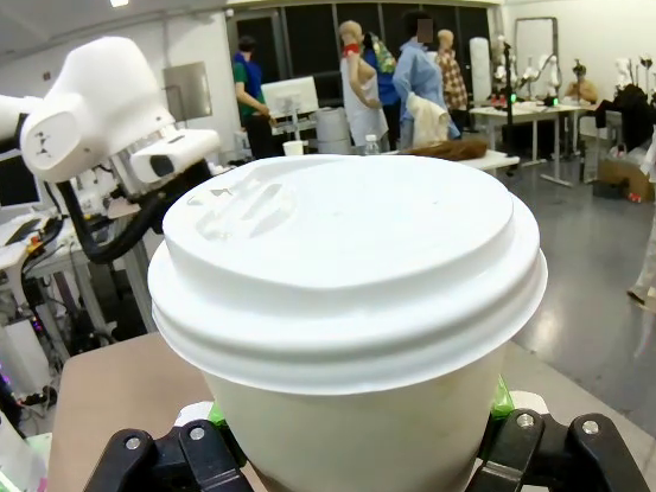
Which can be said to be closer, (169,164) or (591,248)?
(169,164)

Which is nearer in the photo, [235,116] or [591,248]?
[591,248]

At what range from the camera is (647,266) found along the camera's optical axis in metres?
2.04

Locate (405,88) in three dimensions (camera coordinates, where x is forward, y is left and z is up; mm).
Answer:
(2688, -504, 1039)

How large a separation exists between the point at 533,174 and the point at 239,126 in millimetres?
4065

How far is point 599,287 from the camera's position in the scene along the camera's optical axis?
233.4 cm

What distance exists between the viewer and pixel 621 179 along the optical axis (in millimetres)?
3692

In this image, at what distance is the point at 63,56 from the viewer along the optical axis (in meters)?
4.65

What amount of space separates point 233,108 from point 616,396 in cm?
581.3

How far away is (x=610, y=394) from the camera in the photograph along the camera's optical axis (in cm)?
154.6

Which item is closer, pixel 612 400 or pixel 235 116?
pixel 612 400

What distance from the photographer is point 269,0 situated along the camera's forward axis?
544.9 centimetres

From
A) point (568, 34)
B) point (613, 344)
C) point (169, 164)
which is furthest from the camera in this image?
point (568, 34)

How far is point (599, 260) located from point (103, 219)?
3.23 m

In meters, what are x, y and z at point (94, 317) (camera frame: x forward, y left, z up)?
(2.105, 1.279, -0.386)

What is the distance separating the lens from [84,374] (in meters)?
0.76

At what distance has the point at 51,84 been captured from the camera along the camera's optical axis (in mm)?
4703

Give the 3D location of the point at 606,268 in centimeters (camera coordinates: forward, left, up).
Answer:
(252.5, -190.3, -15.1)

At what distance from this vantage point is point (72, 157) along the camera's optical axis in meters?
0.39

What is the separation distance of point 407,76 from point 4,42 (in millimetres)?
4510

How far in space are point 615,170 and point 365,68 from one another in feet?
9.38

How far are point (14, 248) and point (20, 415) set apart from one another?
0.95m

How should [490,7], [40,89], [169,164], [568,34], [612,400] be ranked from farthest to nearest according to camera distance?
[490,7]
[568,34]
[40,89]
[612,400]
[169,164]
